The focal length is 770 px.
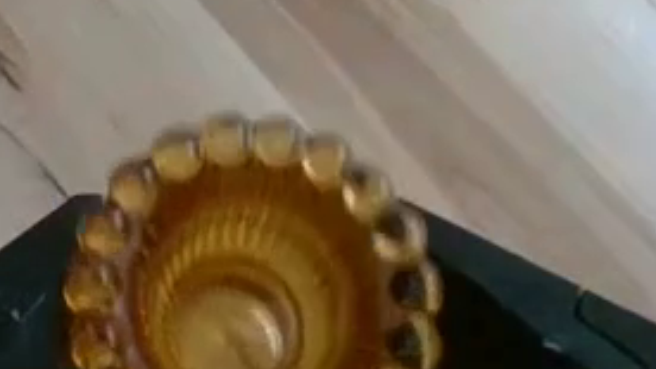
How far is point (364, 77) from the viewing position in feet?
0.66

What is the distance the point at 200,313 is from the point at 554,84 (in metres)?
0.15

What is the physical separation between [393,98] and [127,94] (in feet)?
0.22

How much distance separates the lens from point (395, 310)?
85mm

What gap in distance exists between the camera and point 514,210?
0.645 ft

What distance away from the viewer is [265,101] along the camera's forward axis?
0.19 meters

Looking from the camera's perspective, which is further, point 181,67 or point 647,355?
point 181,67

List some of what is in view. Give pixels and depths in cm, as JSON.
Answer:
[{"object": "amber-orange candle stick holder", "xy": [238, 310], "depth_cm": 8.9}]

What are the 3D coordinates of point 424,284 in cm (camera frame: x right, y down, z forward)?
(0.9, 1.0, 8.5)

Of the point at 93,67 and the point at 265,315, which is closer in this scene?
the point at 265,315

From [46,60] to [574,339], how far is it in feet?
0.49

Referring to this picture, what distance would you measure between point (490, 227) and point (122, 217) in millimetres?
126

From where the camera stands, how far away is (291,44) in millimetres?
200

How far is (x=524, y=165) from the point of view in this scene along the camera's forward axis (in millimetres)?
202

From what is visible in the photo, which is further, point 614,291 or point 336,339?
point 614,291

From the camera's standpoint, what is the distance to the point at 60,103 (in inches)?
7.06

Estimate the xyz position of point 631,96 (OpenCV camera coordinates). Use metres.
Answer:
(0.076, -0.024, 0.216)

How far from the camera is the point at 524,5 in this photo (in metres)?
0.22
